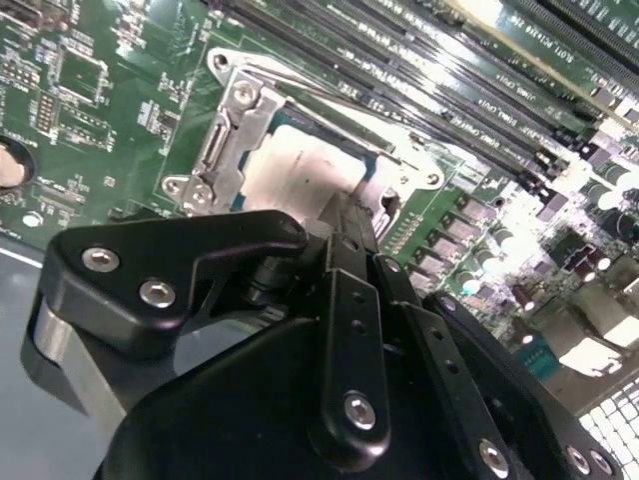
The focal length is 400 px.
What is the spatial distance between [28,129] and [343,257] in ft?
0.467

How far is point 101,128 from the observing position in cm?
15.8

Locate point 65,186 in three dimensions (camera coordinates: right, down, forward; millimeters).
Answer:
(-111, -22, 172)

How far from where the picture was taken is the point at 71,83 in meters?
0.150

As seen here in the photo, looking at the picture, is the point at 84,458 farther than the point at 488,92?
Yes

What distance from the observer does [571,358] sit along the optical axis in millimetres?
177

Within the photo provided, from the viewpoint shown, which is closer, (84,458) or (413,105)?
(413,105)

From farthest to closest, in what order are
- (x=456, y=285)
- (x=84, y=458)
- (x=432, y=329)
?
1. (x=84, y=458)
2. (x=456, y=285)
3. (x=432, y=329)

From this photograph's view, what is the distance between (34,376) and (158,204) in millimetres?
105

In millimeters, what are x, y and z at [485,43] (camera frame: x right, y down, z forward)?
(59, -68, 138)

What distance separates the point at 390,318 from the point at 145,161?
4.78 inches

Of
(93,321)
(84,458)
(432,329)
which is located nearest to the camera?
(93,321)

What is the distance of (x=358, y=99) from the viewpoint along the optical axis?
14.9cm

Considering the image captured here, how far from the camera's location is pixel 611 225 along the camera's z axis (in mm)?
172

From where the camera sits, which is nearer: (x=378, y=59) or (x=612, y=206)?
(x=378, y=59)

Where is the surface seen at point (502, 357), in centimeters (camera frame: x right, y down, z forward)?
(5.1, 3.3, 10.8)

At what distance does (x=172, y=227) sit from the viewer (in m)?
0.090

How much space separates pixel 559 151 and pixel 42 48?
198mm

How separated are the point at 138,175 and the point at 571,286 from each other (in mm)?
210

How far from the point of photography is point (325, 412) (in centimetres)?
6.2

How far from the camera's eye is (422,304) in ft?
0.402

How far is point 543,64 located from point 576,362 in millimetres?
130

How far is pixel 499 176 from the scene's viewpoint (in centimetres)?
16.5
